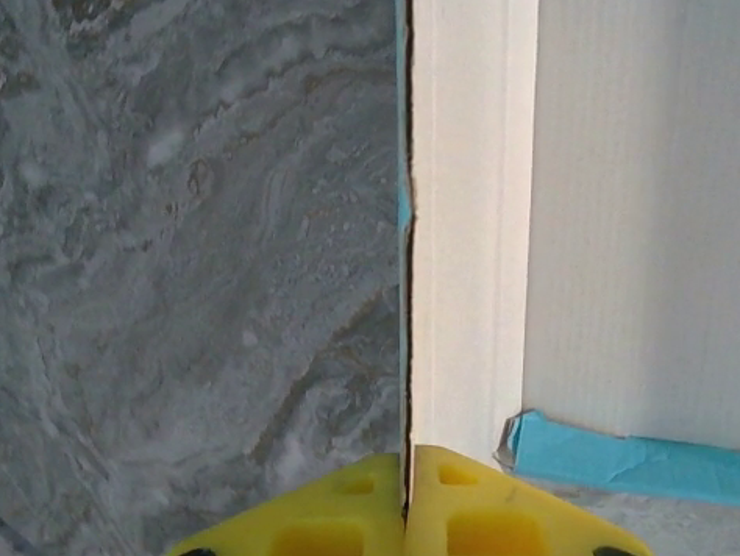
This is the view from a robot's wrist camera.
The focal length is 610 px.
More than 10 cm between the camera and the blue-and-white paper box at (693, 191)? True or false?
=> true
Find the distance between the blue-and-white paper box at (693, 191) and the point at (658, 538). [cm] Just the number.
=> 17.2
Given 9 cm, is the point at (609, 5) nearer the camera than that? True or false?
=> false
Depth to the point at (661, 30), please. [cm] Just the number.
=> 19.9
Tell me how far into the scene the point at (314, 250) sits, measured from the camera. [cm] Just the number.
=> 30.9
Need depth of the point at (470, 517) from the camera. [cm] Just the number.
=> 7.2
Check: the point at (381, 367) nearer than 21 cm to camera? True or false?
=> false
